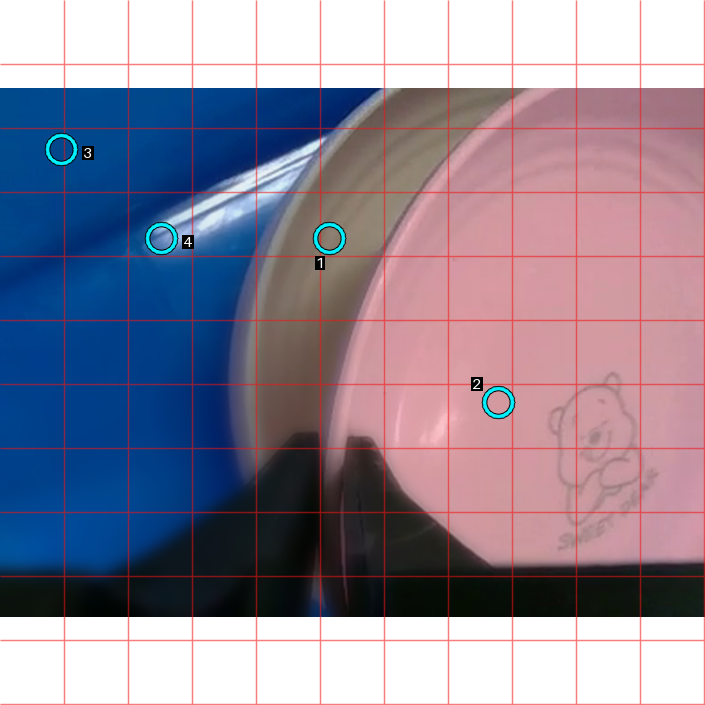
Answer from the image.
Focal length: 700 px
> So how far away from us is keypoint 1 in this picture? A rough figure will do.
7 inches
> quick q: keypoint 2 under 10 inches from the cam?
Yep
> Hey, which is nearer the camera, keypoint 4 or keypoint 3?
Keypoint 3
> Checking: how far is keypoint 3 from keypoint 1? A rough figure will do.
3 inches
